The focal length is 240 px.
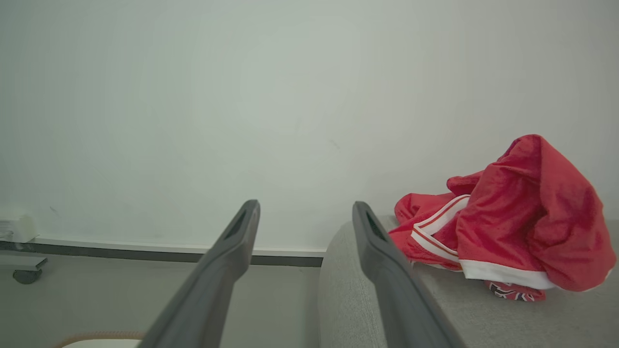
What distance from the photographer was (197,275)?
70mm

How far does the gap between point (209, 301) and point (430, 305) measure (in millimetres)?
59

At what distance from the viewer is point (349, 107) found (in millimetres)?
618

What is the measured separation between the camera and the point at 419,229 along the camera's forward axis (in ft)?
0.994

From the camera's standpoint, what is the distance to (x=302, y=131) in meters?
0.642

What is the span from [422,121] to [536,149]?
1.418 feet

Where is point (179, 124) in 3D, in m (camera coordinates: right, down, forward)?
(-0.349, -0.186, 0.632)

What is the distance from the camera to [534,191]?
24.3 centimetres

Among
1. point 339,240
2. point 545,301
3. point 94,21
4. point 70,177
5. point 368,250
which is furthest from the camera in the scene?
point 70,177

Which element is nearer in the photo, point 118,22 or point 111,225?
point 118,22

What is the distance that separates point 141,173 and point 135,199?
9.6cm

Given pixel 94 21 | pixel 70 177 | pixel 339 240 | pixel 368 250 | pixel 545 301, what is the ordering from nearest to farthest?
pixel 368 250 → pixel 545 301 → pixel 339 240 → pixel 94 21 → pixel 70 177

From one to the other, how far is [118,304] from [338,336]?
679 millimetres

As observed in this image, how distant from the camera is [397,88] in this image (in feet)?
1.963

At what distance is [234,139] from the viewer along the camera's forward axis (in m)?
0.650

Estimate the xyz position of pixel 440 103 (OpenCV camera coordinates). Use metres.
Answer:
(0.351, -0.239, 0.612)

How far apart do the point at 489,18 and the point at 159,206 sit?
3.397 ft

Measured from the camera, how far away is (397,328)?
0.062m

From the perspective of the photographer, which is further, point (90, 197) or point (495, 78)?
point (90, 197)

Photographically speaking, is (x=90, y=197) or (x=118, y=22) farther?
(x=90, y=197)

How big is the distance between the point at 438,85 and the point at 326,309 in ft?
1.963

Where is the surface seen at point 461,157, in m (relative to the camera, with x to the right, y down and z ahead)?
(0.445, -0.104, 0.671)

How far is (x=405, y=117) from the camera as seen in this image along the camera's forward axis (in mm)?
627
